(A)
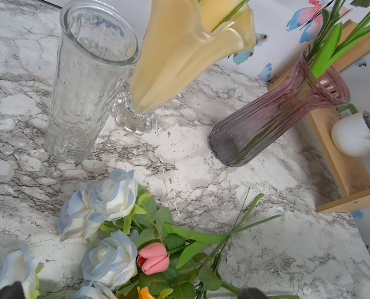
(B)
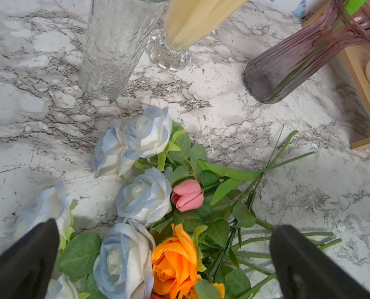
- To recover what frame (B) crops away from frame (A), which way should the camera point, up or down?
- up
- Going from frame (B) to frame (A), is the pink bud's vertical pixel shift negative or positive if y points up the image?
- negative
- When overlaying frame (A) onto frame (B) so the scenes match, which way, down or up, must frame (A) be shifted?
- up
